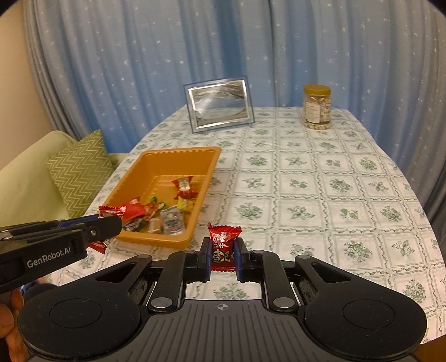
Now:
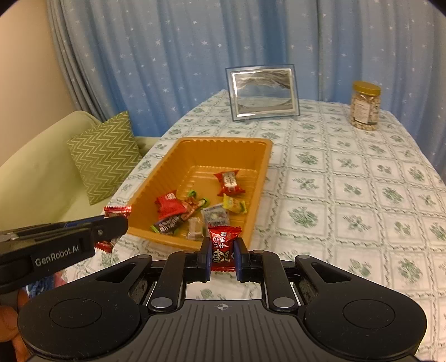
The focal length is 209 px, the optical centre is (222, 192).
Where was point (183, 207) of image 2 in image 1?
[144, 210]
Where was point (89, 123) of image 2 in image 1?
[66, 142]
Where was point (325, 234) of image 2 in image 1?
[269, 224]
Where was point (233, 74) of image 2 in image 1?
[190, 90]
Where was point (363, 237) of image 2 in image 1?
[306, 224]
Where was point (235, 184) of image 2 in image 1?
[188, 187]
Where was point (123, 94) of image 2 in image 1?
[96, 113]
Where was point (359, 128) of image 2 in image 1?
[312, 128]
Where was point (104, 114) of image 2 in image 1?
[79, 133]
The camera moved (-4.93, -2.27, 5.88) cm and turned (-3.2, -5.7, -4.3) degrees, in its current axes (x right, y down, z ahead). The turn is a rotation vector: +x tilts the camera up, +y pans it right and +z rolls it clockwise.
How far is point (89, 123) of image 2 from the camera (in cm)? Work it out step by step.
In image 1: (66, 142)
Lens distortion: too large to triangulate
Depth by eye ≈ 108.5 cm
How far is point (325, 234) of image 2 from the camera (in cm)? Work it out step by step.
In image 1: (269, 224)
Lens distortion: too large to triangulate
Depth by eye ≈ 30.2 cm
